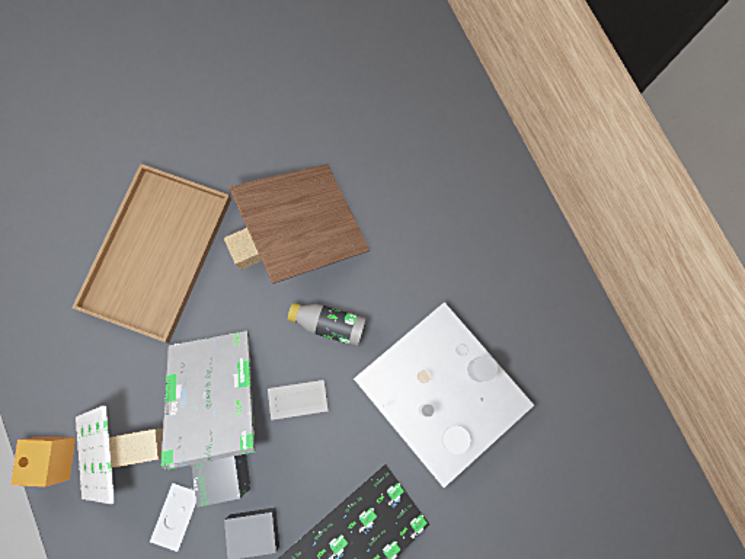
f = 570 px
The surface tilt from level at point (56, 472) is 90 deg.
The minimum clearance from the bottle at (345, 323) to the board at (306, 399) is 0.065 meters.
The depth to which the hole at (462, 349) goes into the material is 0.011 meters.
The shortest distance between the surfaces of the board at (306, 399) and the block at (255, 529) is 0.130 meters.
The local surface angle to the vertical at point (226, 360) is 61 deg.
